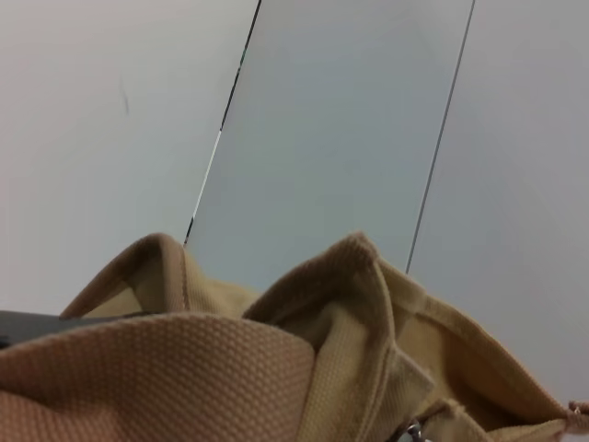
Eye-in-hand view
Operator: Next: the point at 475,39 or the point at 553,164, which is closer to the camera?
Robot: the point at 553,164
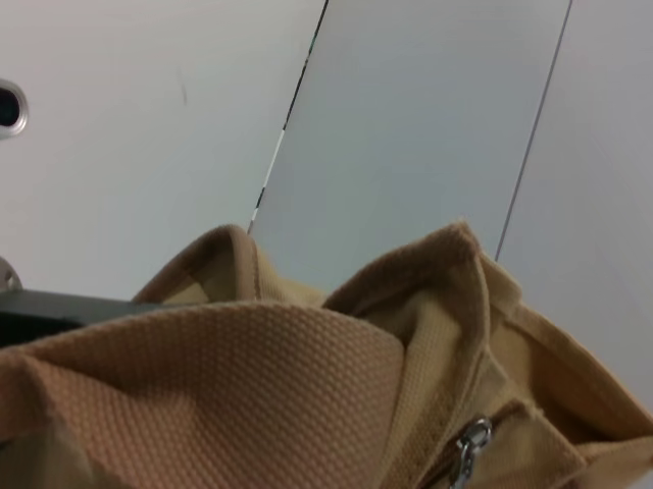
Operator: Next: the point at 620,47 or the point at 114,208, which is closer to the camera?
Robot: the point at 620,47
